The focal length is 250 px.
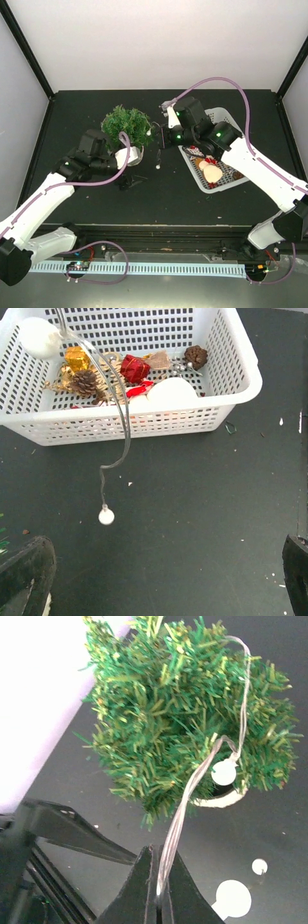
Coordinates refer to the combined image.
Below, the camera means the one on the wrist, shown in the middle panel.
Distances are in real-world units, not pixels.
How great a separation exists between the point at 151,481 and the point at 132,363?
194 millimetres

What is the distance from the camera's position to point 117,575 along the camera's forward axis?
289mm

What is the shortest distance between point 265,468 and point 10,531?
34.7cm

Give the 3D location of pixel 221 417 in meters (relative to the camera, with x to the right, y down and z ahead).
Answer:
(0.092, -0.060, 0.337)

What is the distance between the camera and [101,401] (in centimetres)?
41.7

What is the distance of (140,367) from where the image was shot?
405 millimetres

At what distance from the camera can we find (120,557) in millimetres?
299

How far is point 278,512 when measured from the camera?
31.2 cm

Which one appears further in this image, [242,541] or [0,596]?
[242,541]

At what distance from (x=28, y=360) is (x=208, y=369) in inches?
11.57

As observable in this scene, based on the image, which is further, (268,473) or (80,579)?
(268,473)

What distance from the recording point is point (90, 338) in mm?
453

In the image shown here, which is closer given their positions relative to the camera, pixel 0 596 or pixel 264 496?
pixel 0 596

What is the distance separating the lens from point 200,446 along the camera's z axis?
1.220ft

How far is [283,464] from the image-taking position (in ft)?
1.140

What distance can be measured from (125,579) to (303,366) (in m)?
0.467

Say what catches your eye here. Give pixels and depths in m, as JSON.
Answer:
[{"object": "red gift box", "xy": [134, 369], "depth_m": 0.404}]

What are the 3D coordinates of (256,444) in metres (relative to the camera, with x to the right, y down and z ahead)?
(0.152, -0.026, 0.367)
